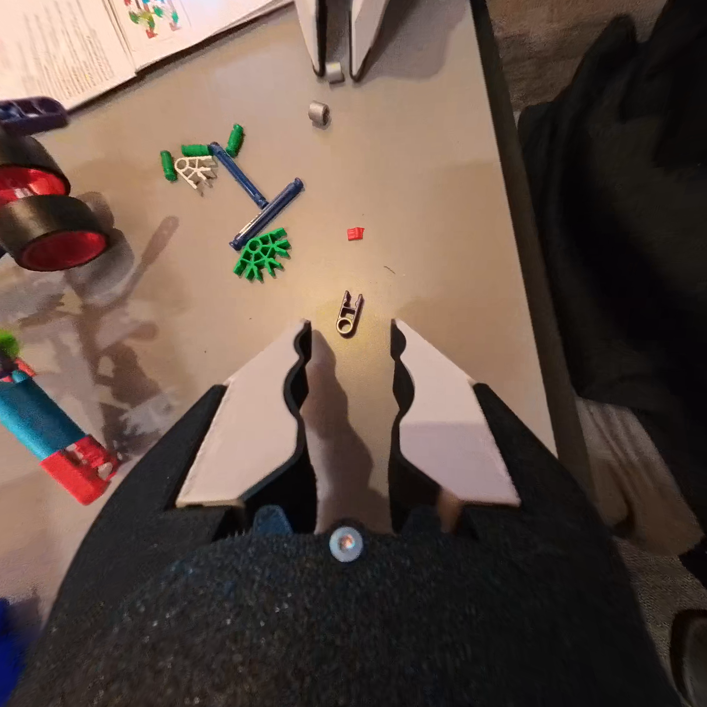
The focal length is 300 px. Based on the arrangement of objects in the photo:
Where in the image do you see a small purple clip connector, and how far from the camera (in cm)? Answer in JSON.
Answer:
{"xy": [349, 317], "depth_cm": 16.3}

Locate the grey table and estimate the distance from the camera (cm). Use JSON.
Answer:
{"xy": [421, 191], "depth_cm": 16.8}

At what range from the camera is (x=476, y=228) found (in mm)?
162

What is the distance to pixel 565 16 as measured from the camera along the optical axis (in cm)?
102.5

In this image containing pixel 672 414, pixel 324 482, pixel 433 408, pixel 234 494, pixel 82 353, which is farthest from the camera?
pixel 672 414

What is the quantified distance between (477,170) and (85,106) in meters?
0.258

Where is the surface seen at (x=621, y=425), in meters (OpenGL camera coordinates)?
(0.204, -0.055, -0.226)

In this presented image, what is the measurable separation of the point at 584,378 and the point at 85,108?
1.272 feet

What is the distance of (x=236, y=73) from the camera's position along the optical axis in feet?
0.623

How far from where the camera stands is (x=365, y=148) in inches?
6.89

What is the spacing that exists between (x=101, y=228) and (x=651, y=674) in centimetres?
25.1

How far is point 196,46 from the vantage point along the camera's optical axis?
195 millimetres

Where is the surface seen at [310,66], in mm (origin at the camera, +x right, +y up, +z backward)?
(-27, 179, -185)

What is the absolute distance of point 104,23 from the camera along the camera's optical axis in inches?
7.43

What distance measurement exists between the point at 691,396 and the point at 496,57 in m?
0.242

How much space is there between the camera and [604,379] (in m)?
0.205

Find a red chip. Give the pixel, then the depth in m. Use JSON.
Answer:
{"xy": [355, 233], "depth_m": 0.166}

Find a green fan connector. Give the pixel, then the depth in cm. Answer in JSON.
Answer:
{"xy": [262, 254], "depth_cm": 16.7}

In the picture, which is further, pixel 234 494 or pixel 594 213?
pixel 594 213

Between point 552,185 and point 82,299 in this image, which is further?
point 552,185

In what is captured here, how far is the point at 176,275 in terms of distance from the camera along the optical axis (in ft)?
0.579

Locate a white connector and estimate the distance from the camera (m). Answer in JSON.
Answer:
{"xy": [195, 170], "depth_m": 0.178}
